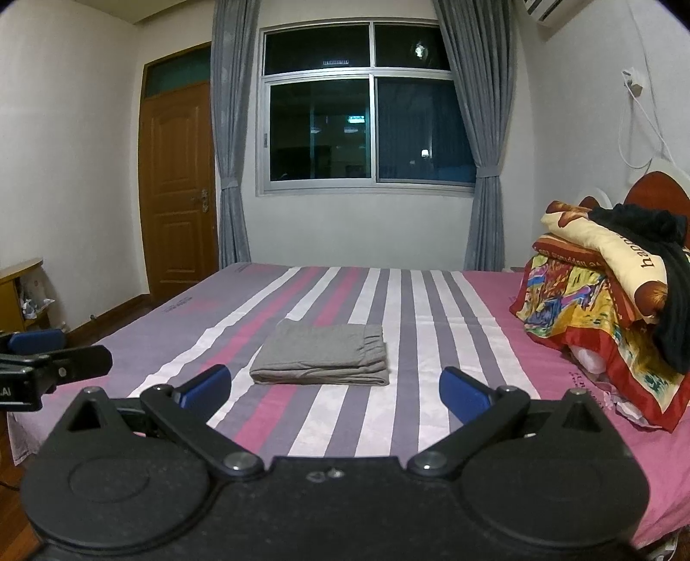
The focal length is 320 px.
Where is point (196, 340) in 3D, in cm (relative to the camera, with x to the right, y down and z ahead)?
(-39.7, 12.2, 83.9)

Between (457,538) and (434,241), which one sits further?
(434,241)

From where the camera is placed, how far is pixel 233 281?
138.5cm

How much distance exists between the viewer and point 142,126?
2.03 metres

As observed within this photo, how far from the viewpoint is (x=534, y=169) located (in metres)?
1.85

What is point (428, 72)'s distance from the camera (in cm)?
181.7

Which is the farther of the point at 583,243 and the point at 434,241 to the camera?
the point at 434,241

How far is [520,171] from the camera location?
6.185 ft

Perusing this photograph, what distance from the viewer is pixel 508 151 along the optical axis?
73.11 inches

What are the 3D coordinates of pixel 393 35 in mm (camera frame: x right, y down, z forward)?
(431, -1963, 1757)

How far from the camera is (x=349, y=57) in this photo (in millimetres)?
1862

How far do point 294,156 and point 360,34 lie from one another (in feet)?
3.70

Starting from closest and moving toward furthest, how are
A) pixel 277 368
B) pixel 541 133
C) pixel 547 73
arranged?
pixel 277 368
pixel 547 73
pixel 541 133

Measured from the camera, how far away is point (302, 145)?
6.924 feet

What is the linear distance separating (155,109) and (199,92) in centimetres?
43.9

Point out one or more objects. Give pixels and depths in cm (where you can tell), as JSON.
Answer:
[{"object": "dark window", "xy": [367, 124]}, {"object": "folded pants", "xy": [324, 353], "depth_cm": 72.6}, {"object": "black garment", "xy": [678, 295]}, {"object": "brown wooden door", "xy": [178, 190], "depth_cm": 217.6}]

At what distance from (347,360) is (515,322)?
61.6 cm

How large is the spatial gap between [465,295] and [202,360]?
96.3cm
